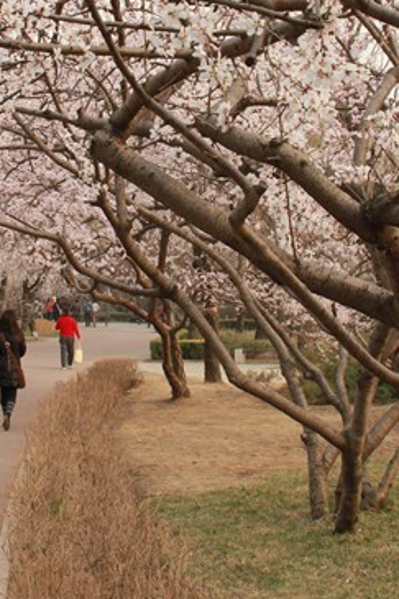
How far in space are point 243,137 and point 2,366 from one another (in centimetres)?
1117

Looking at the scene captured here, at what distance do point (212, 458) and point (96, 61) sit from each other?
233 inches

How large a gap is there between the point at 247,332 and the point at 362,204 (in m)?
42.4

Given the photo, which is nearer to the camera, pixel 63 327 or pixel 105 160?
pixel 105 160

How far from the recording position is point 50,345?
40.3 meters

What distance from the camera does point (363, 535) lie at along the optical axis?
7.89 m

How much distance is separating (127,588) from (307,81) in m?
2.67

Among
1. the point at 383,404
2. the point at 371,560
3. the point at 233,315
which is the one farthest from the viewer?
the point at 233,315

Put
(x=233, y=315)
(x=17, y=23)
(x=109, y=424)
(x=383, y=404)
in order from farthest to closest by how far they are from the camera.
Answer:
(x=233, y=315) > (x=383, y=404) > (x=109, y=424) > (x=17, y=23)

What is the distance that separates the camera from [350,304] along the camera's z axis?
13.5ft

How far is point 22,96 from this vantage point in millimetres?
6543

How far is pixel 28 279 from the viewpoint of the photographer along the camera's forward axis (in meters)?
42.7

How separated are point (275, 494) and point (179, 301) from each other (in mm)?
3945

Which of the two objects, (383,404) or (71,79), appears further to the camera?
(383,404)

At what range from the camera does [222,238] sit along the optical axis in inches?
153

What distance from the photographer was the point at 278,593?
21.9ft

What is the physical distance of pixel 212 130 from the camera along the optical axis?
13.7ft

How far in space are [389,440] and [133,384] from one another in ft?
30.4

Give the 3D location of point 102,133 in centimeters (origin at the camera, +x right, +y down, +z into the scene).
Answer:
(-43, -74, 462)

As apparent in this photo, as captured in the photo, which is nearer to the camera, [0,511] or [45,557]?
[45,557]

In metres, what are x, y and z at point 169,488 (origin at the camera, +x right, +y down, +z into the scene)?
(-0.29, 1.82, 10.44)

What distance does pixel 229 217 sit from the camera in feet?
12.2

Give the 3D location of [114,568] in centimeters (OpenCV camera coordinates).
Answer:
(-46, 143, 577)
